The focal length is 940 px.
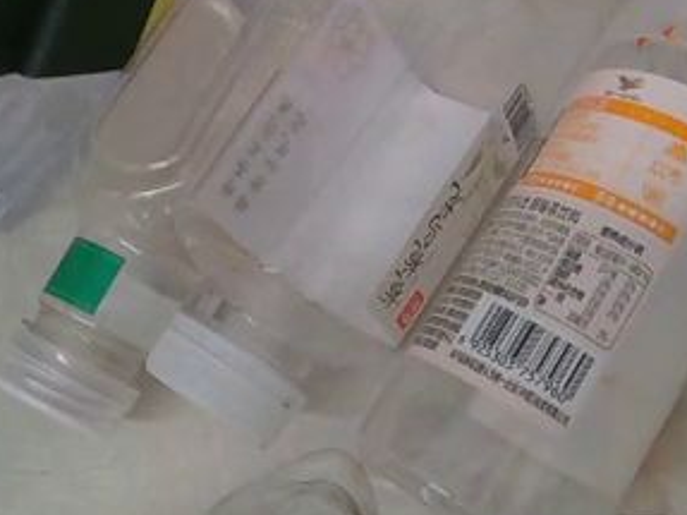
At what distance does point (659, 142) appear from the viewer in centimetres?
20.6

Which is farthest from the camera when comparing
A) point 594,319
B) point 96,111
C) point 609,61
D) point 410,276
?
point 96,111

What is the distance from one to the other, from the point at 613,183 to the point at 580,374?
0.140ft

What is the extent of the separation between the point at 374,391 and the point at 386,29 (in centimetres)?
11.3

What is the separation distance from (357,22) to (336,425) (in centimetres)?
11.9

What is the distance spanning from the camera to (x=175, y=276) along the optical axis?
279 millimetres

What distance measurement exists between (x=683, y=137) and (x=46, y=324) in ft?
0.595

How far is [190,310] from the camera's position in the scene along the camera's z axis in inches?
9.60

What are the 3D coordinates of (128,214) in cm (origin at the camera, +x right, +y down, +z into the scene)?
(-6.5, -1.3, 28.4)

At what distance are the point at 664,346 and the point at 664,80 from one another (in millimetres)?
60

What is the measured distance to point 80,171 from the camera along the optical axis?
0.975ft

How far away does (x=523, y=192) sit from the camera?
8.66 inches

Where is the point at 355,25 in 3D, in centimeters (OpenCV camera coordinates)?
(0.4, -7.1, 28.3)

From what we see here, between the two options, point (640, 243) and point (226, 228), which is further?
point (226, 228)

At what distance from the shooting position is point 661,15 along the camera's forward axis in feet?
0.735

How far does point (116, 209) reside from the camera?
11.23 inches

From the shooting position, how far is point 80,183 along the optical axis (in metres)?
0.296

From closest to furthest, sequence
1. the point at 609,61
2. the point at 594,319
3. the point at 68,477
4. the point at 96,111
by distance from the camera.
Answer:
the point at 594,319, the point at 609,61, the point at 68,477, the point at 96,111

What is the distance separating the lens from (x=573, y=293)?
0.202 meters

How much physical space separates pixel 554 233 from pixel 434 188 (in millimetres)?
56

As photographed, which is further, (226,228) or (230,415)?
(226,228)

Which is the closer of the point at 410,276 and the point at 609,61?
the point at 609,61

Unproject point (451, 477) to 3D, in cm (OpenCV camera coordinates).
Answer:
(2.3, 4.6, 20.5)
